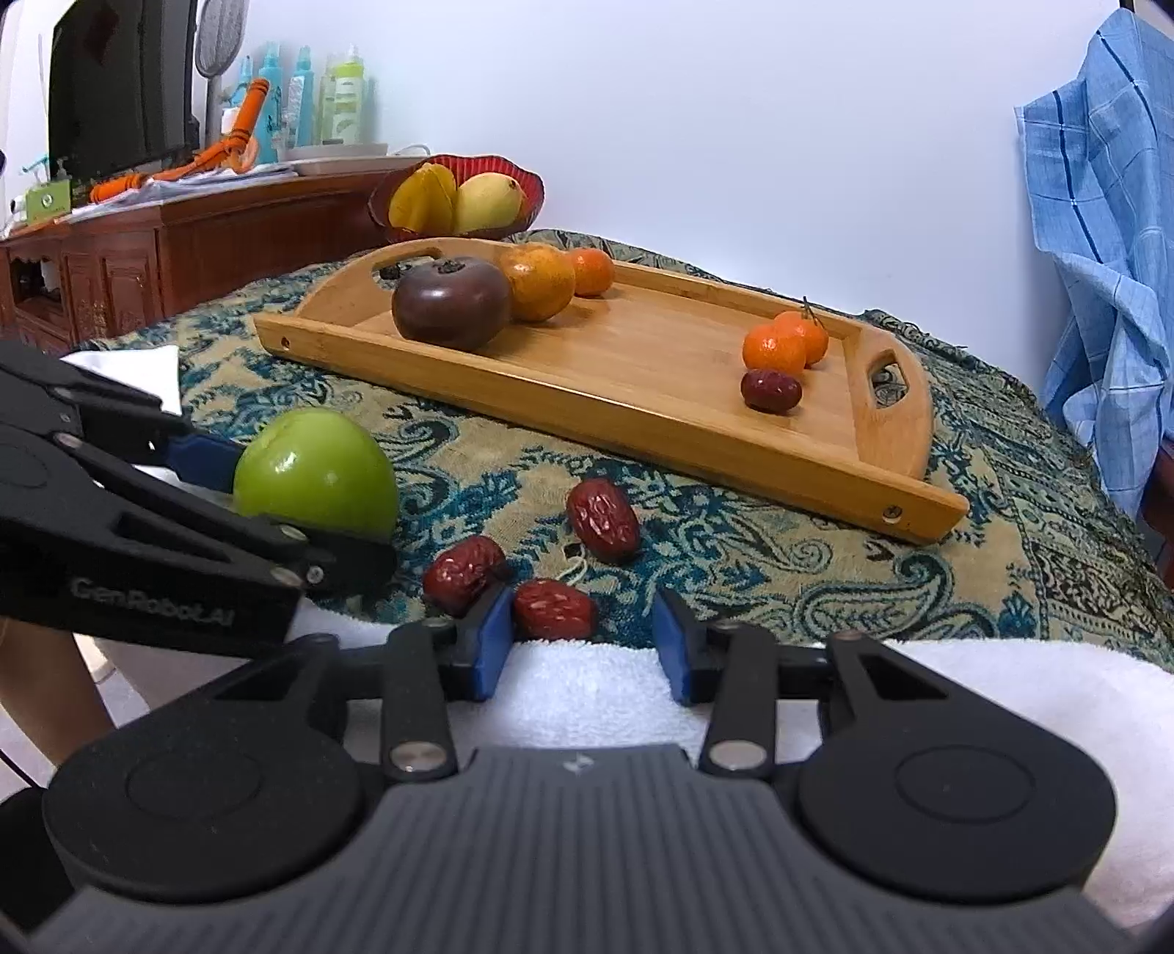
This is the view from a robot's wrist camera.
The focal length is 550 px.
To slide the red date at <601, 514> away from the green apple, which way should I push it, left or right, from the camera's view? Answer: Right.
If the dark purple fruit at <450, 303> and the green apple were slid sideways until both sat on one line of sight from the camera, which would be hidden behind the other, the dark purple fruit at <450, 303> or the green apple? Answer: The dark purple fruit.
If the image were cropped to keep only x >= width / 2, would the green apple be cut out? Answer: Yes.
